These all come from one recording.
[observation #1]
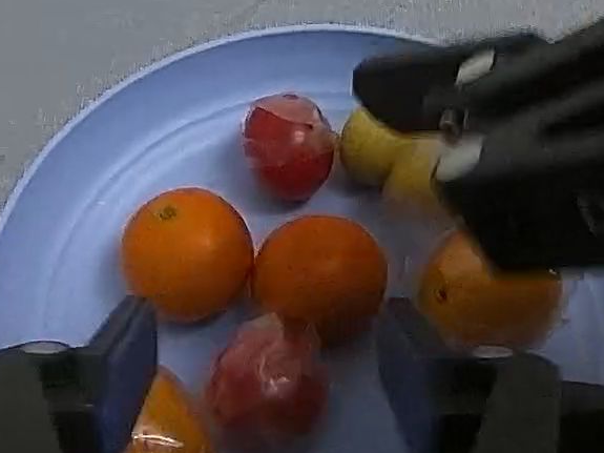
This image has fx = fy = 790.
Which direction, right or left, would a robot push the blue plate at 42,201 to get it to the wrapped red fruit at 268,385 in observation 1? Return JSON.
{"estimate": "right"}
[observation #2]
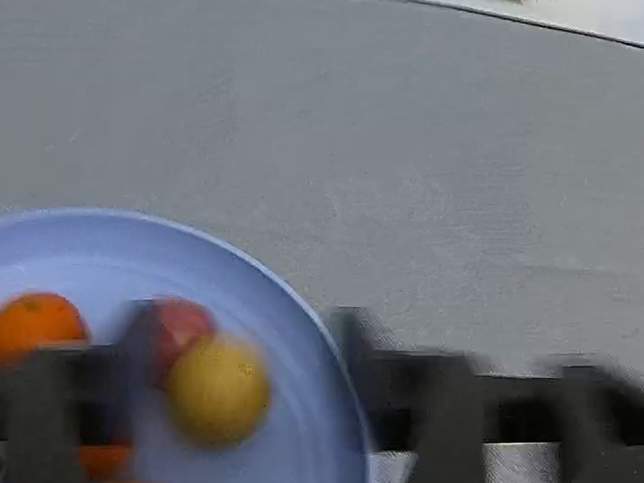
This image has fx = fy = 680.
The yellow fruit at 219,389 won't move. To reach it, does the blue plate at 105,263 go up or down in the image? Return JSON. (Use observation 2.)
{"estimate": "down"}
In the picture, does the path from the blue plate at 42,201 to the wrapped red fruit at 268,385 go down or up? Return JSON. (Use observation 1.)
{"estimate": "down"}
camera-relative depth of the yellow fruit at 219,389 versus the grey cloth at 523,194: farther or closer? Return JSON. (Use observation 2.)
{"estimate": "closer"}
